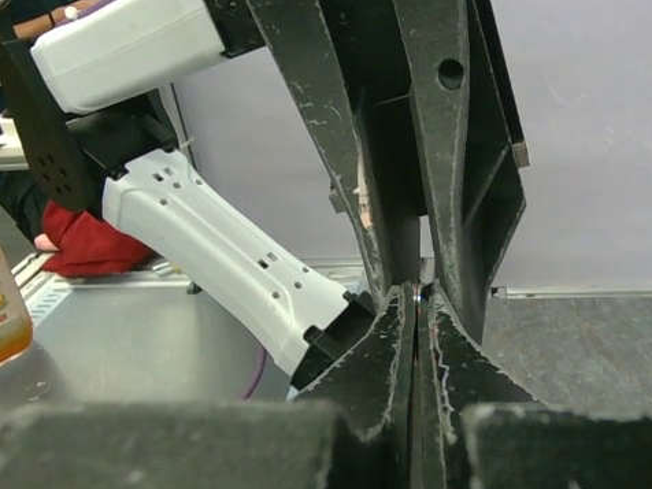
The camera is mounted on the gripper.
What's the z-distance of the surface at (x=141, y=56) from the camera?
Approx. 37.1 cm
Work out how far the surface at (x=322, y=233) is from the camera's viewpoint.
Approx. 76.9 cm
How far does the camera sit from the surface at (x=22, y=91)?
Approx. 42.9 cm
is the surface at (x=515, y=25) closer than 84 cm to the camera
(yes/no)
Yes
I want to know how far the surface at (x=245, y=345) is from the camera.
Approx. 66.4 cm
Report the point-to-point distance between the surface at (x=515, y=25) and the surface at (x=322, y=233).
Approx. 34.4 cm
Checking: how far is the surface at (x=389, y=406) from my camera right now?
Approx. 7.6 cm
